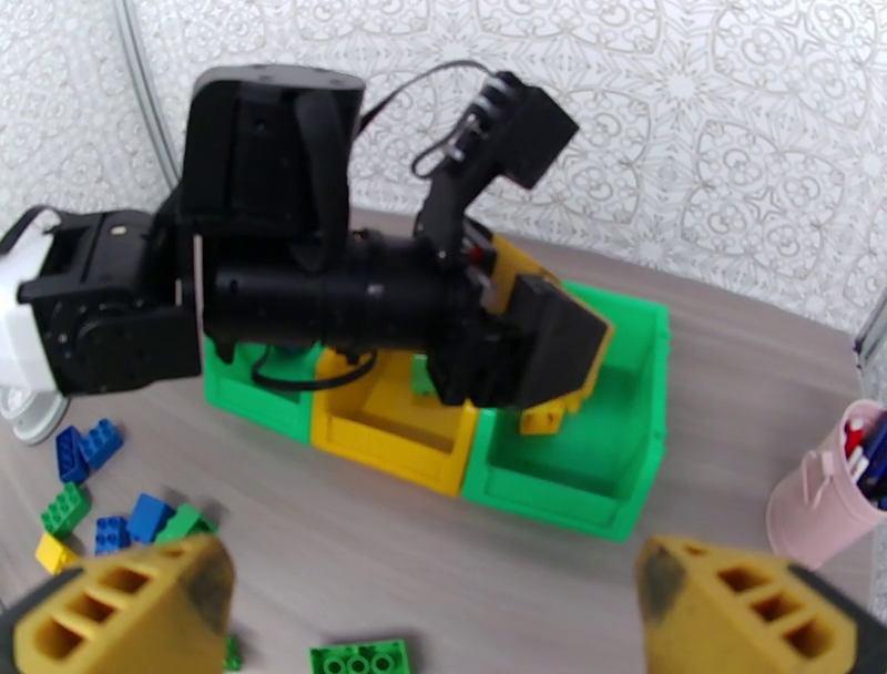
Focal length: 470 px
What is the depth gap between the gripper fingertips and the green brick @ (186, 522), along the approach direction only, in centimeters? Roughly is fine.
Answer:
Roughly 14 centimeters
Along the direction of approach, how far does the green lego @ (377, 656) lie ahead of the tips, in centimeters? Roughly is fine.
Answer:
Roughly 6 centimeters
Using the camera on my hand, how far up or down is the green lego @ (377, 656) from where I point, in centimeters? Roughly is fine.
Answer:
20 centimeters down
Looking at the image, does the green lego @ (377, 656) sit to the right of the end effector? (Y/N)
Answer:
N
need to line the fingers up with the green brick @ (186, 522), which way, left or right?
Answer:
Left
